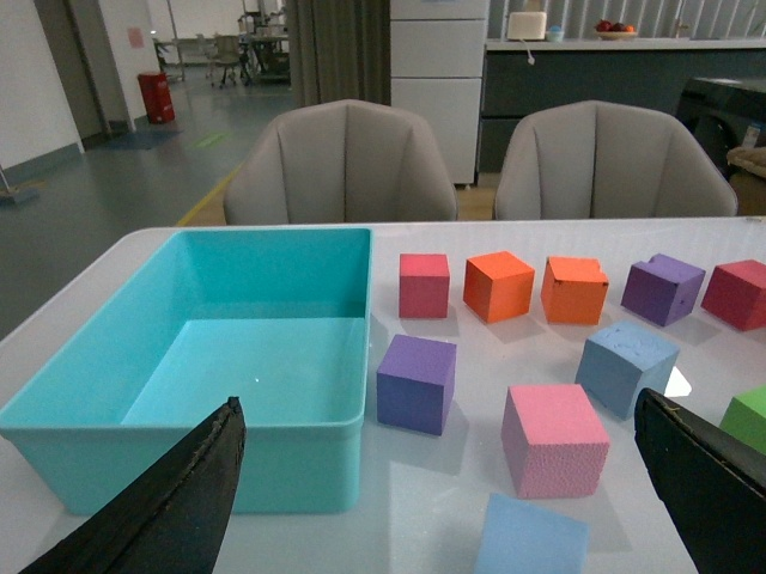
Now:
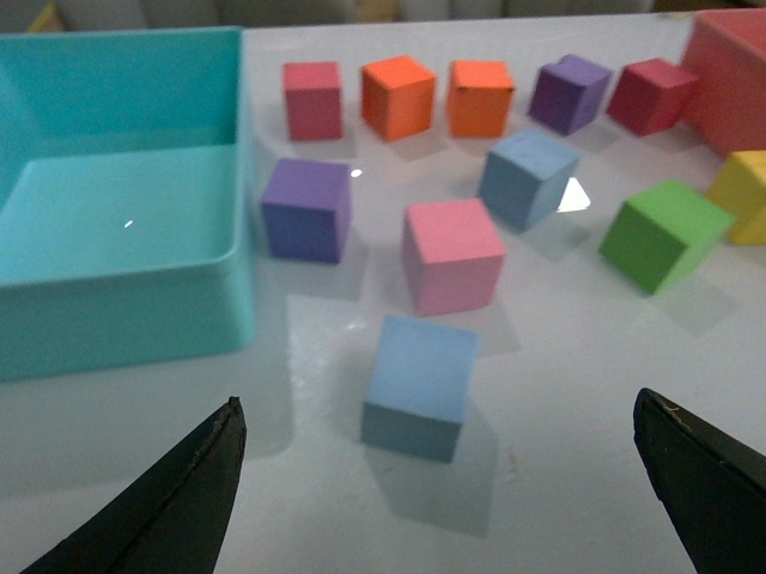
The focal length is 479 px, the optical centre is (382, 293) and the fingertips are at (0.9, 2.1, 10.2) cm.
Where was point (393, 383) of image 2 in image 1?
[500, 566]
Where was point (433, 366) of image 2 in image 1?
[541, 554]
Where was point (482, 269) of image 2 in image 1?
[586, 456]
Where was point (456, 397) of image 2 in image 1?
out of view
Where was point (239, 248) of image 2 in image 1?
[363, 414]
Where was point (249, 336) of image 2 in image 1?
[354, 499]
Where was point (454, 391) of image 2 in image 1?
out of view
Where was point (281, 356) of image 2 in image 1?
[382, 524]
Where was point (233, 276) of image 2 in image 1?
[352, 440]
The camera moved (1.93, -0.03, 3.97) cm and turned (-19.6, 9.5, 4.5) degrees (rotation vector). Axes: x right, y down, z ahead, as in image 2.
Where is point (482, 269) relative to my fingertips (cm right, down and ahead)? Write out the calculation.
Match in image 1: (586, 456)
Lens distortion: small, but the parallax is too slight for a reliable depth
Depth by eye ~ 33.5 cm
Right of the camera = (x - centre x) * depth / focal length = (482 - 382) * 33.5 / 479 = 7.0 cm
Down from the camera = (y - centre y) * depth / focal length = (269 - 293) * 33.5 / 479 = -1.7 cm
Offset = (right, down, depth) - fingertips = (7.0, -1.7, 33.5) - (0.9, 2.1, 10.2) = (6.1, -3.8, 23.3) cm
Is that point where the fingertips would close? no
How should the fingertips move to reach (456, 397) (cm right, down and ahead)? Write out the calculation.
Match in image 1: out of view, so can't triangulate
Depth by eye ~ 25.7 cm
Right of the camera = (x - centre x) * depth / focal length = (456 - 382) * 25.7 / 479 = 4.0 cm
Down from the camera = (y - centre y) * depth / focal length = (397 - 293) * 25.7 / 479 = 5.6 cm
Offset = (right, down, depth) - fingertips = (4.0, 5.6, 25.7) - (0.9, 2.1, 10.2) = (3.1, 3.5, 15.5) cm
Is that point where the fingertips would close? no
